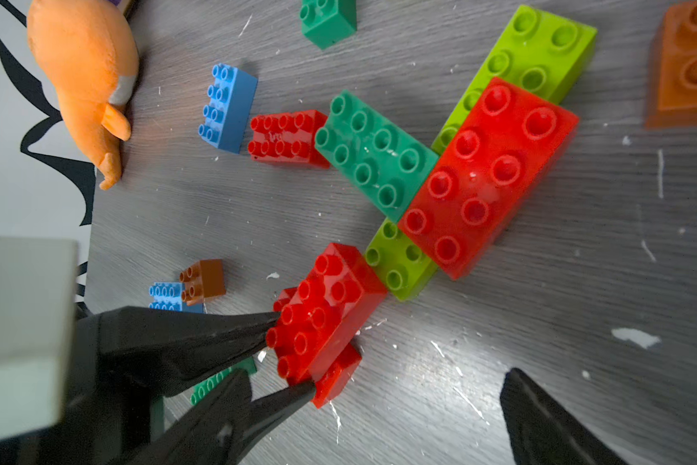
Prompt: Before the grasp: does the loose blue brick @ (226, 107) fit within a 8 centimetres grip aperture?
Response: yes

Prompt: Find the distance between the loose blue brick @ (226, 107) and the camera. Answer in a sentence.
Response: The estimated depth of the loose blue brick @ (226, 107) from the camera is 23.6 centimetres.

Prompt: If you stretched a string from the dark green brick @ (376, 151) straight to the plush whale @ (81, 55), how long would it be? Answer in a sentence.
Response: The distance separating the dark green brick @ (376, 151) and the plush whale is roughly 45.9 centimetres.

